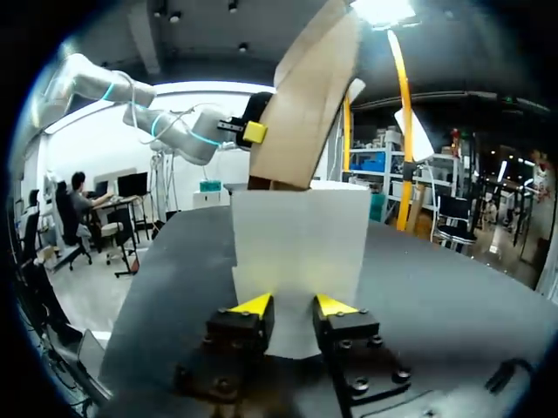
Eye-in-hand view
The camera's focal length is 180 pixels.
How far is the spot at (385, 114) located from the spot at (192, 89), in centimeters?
Approximately 355.5 cm
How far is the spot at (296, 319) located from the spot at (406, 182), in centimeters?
Approximately 71.1 cm
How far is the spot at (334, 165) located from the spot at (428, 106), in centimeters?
Approximately 223.6 cm
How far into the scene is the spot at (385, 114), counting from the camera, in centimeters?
Approximately 275.4 cm
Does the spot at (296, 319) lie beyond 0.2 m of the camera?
No
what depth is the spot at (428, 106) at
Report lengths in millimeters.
Approximately 1910 mm
